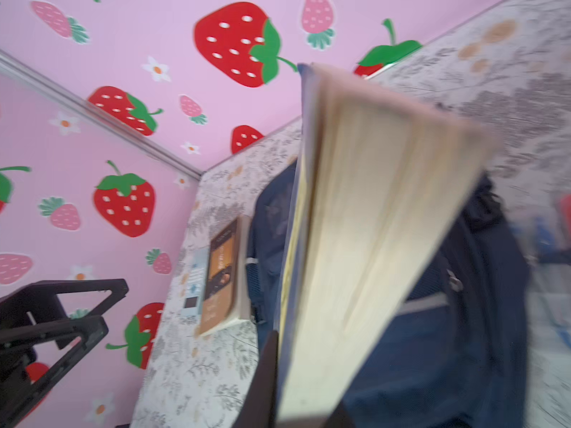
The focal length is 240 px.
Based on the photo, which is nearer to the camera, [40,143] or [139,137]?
[40,143]

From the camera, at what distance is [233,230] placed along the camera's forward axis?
544 millimetres

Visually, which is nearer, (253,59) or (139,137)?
(253,59)

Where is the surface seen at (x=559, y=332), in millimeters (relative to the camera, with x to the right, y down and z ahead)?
(247, 100, 209)

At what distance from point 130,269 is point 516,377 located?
0.85 metres

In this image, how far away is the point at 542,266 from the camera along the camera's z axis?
228 mm

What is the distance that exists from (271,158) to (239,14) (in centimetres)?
28.9

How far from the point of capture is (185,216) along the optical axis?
895 millimetres

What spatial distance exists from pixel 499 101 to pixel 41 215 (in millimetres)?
953

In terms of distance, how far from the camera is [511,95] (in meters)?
0.30

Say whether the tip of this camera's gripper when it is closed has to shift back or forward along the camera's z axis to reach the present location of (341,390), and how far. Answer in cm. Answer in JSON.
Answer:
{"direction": "back", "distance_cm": 3.4}

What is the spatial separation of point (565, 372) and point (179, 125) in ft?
2.87

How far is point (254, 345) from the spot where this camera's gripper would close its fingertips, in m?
0.39

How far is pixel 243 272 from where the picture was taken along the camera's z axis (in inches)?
18.68

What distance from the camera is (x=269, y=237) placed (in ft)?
1.43

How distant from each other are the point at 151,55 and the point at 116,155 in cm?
34.2

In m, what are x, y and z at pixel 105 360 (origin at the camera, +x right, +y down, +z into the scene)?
(-0.474, 0.362, 0.658)

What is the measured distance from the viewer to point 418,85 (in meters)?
0.41

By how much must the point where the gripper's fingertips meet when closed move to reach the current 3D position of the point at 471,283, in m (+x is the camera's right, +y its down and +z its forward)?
(0.160, 0.008, 0.109)

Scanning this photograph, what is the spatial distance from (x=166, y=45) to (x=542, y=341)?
0.76 metres

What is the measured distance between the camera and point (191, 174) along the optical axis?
93.3 cm

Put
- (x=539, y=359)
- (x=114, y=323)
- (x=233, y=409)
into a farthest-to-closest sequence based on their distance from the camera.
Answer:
1. (x=114, y=323)
2. (x=233, y=409)
3. (x=539, y=359)

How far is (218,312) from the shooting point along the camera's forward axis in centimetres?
47.0

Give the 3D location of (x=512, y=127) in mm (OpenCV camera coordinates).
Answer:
(286, -102, 289)

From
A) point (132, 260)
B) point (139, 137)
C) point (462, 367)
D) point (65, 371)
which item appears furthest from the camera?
point (139, 137)

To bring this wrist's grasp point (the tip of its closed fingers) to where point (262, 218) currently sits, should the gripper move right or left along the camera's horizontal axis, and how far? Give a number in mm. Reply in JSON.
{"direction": "left", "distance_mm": 46}

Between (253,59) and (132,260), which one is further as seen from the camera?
(132,260)
